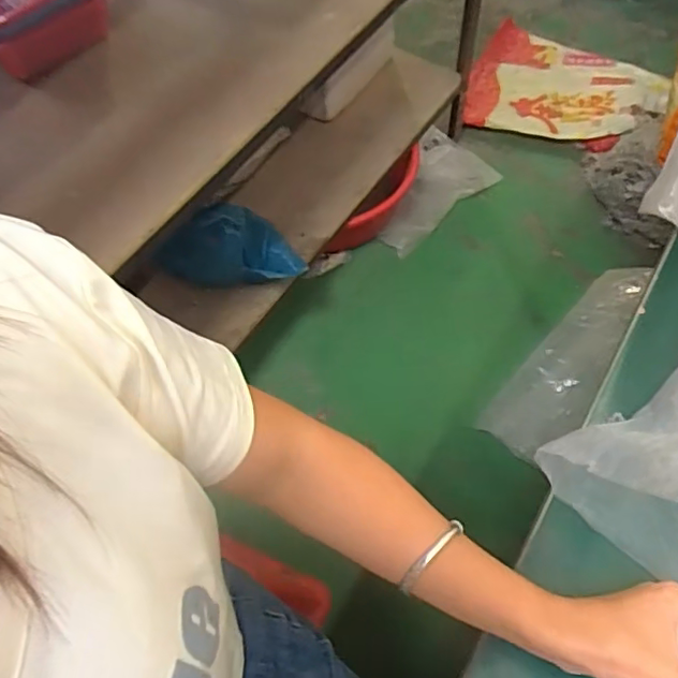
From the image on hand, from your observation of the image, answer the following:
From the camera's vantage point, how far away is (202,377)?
344 millimetres

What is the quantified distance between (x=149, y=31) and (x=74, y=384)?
3.120ft

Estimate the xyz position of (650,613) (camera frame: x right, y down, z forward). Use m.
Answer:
(0.182, 0.160, 0.354)

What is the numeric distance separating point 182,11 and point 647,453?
3.451ft

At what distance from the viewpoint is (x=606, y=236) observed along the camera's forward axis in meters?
1.47

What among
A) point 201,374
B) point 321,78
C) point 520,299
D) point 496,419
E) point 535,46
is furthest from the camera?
point 535,46

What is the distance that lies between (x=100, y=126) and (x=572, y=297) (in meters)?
1.05

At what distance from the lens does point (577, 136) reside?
5.188 ft

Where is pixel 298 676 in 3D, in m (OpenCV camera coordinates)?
(-0.037, 0.311, 0.559)

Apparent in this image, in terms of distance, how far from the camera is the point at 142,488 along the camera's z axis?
0.27 metres

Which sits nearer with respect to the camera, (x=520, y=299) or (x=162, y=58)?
(x=162, y=58)

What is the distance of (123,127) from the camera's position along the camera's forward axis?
3.130 ft

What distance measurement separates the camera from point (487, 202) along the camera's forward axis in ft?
5.01

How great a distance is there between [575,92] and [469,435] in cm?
101.3

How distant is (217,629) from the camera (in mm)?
319

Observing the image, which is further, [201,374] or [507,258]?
[507,258]

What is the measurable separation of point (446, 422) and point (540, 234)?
563mm

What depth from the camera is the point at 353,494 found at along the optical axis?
16.23 inches

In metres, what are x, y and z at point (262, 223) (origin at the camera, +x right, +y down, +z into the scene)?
(-0.143, -0.214, 1.127)

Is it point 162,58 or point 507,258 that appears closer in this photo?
point 162,58

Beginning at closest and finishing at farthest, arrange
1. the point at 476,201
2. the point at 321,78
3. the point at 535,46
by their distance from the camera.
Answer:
the point at 321,78
the point at 476,201
the point at 535,46

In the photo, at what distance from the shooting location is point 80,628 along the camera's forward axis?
23.6 centimetres

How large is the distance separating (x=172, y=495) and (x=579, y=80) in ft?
5.68
